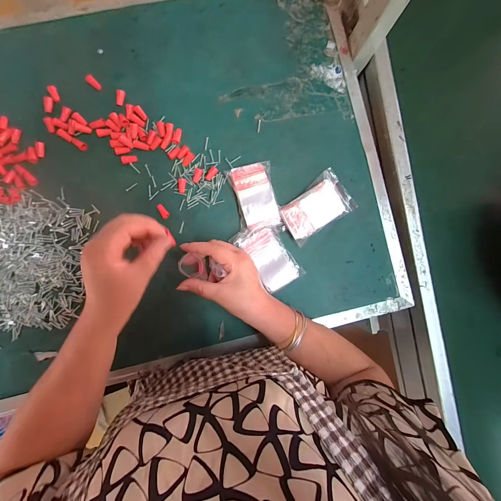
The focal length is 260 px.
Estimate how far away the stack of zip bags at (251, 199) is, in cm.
40.2
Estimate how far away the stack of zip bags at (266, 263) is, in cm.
40.3
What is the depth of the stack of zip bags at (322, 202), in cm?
40.5
